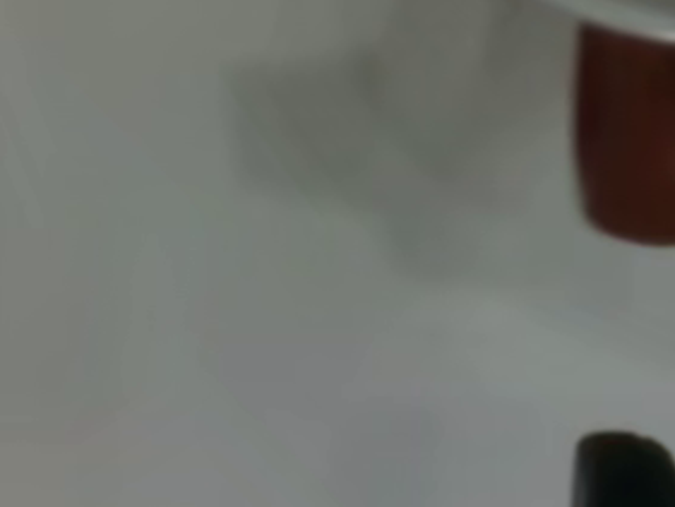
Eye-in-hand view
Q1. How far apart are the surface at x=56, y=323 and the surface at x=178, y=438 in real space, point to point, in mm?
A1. 33 millimetres.

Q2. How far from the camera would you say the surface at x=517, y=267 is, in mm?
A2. 261 millimetres.

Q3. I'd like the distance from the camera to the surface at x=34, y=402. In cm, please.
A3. 29.1 centimetres.

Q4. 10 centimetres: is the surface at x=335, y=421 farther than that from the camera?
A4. Yes.

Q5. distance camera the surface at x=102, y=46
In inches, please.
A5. 9.9 inches.

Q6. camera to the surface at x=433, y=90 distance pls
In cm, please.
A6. 24.8 centimetres.

